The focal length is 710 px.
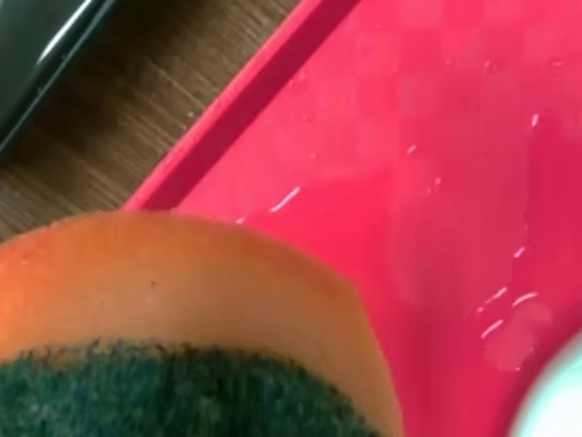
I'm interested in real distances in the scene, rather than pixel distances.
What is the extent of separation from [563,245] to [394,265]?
0.054 metres

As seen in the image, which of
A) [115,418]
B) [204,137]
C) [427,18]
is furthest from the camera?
[427,18]

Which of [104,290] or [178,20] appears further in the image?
[178,20]

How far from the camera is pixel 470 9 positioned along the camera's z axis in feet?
0.732

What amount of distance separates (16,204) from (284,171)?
0.083 m

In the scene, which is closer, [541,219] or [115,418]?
[115,418]

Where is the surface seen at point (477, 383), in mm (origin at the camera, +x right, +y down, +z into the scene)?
(60, 55, 243)

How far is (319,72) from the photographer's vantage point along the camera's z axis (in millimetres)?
217

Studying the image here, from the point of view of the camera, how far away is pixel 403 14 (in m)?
0.219

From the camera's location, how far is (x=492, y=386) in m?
0.244

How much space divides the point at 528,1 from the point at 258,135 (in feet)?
0.285

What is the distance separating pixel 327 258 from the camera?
0.226 metres

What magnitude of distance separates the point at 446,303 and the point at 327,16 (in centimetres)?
9.7

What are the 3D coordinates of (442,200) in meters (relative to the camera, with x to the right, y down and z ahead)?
(0.045, -0.005, 0.230)

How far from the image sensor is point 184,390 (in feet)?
0.227

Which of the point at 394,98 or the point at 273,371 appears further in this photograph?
the point at 394,98

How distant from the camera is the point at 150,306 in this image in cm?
7.2

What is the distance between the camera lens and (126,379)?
0.068 metres

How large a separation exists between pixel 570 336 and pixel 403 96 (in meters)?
0.097

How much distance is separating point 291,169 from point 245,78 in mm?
33

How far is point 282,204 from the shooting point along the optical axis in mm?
220

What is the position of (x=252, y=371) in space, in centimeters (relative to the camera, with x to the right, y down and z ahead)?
(-0.4, 1.6, 7.3)

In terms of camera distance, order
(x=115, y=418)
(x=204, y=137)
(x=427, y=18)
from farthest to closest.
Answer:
(x=427, y=18) > (x=204, y=137) > (x=115, y=418)
